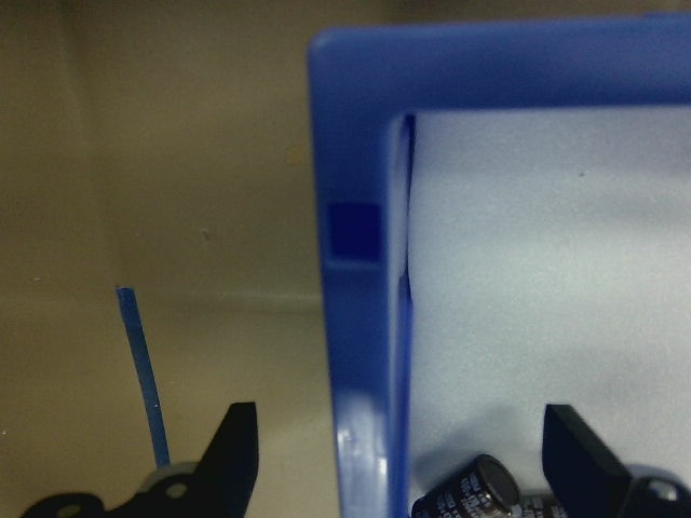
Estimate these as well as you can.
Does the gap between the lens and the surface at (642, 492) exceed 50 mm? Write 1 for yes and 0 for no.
1
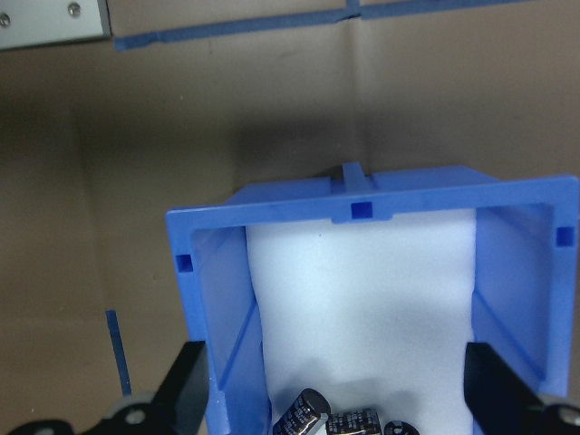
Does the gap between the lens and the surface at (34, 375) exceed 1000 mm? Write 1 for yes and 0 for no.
0
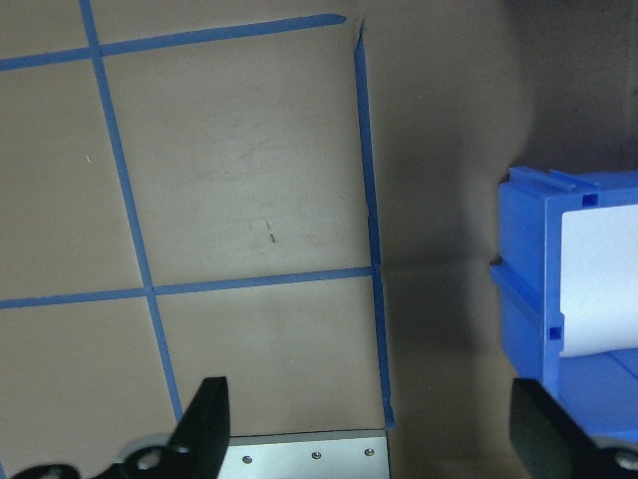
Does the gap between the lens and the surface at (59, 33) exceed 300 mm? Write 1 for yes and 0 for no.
1
